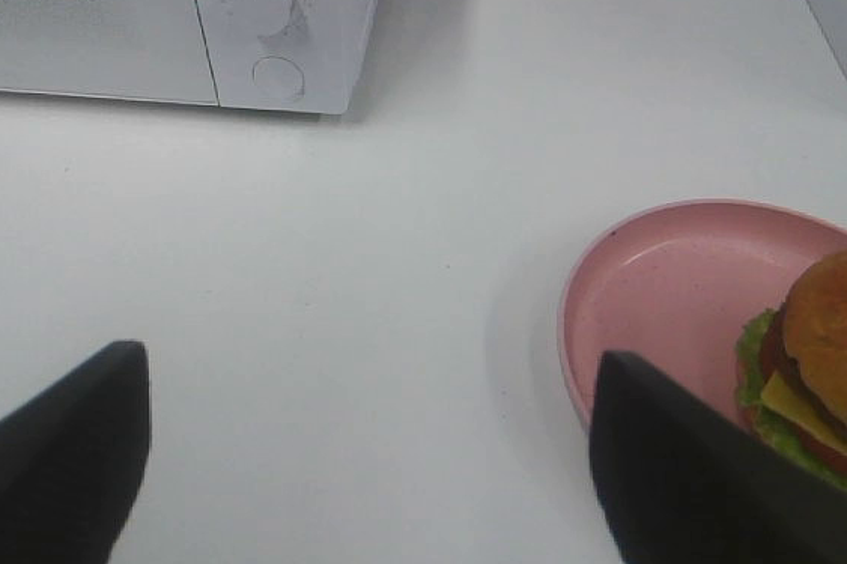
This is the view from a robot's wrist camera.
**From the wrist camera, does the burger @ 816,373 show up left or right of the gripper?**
right

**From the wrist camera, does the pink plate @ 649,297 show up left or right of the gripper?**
right

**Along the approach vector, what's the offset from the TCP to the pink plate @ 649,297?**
27.0 cm

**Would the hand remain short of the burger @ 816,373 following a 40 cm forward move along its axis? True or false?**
false

